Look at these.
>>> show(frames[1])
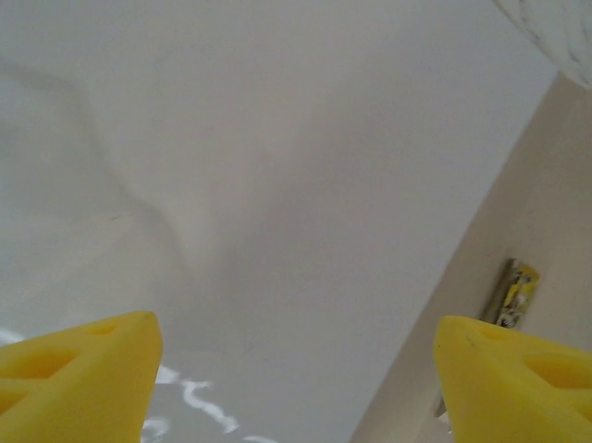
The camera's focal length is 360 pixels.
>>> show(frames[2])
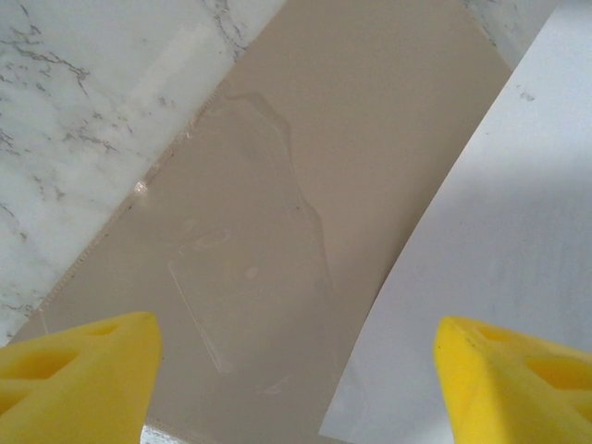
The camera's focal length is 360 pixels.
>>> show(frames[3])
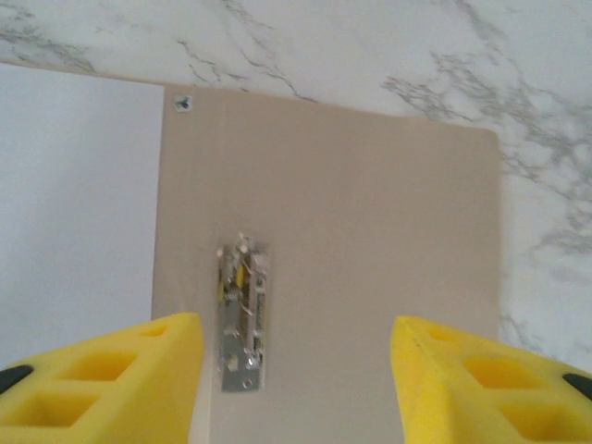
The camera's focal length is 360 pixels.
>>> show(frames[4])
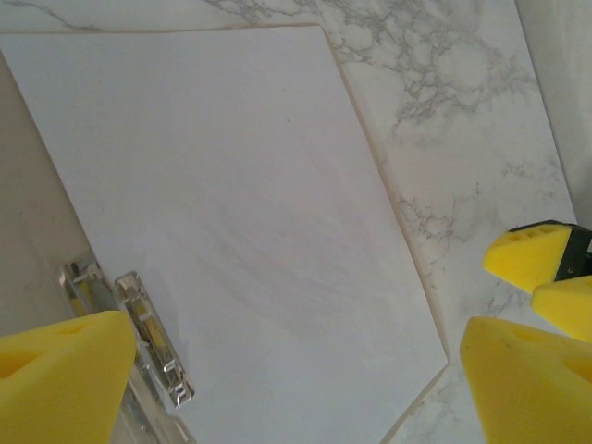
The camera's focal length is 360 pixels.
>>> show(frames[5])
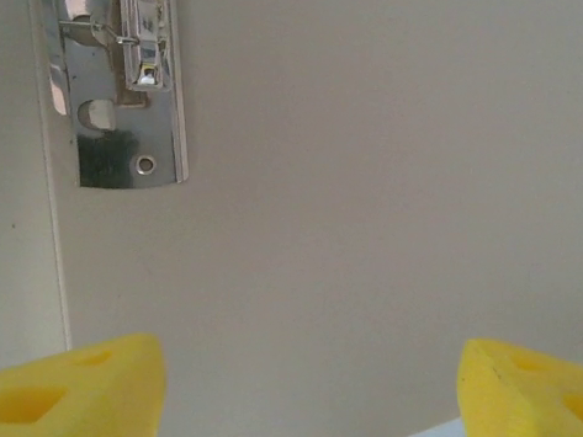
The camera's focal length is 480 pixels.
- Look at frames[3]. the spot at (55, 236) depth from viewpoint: 21.9 cm
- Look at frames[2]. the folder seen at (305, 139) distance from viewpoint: 20.3 cm
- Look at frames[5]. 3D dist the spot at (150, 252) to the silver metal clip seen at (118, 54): 5.6 cm
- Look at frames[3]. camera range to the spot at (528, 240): 31.8 cm
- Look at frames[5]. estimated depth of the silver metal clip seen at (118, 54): 13.3 cm
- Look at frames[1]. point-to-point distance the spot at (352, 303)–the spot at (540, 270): 12.8 cm
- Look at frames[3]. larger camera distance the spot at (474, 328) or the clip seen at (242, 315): The spot at (474, 328)
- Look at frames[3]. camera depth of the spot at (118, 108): 23.0 cm
